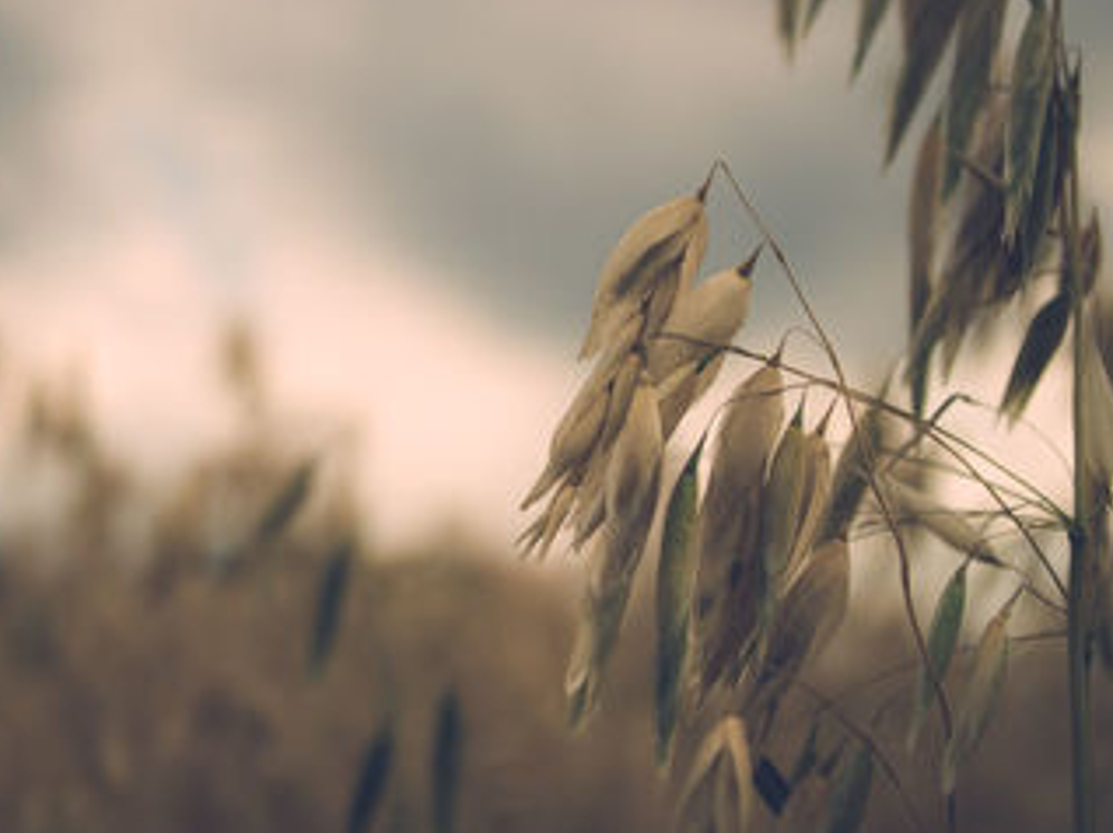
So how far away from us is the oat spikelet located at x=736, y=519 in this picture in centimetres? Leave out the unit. 12.4
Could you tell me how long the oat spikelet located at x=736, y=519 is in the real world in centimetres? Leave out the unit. 2.4
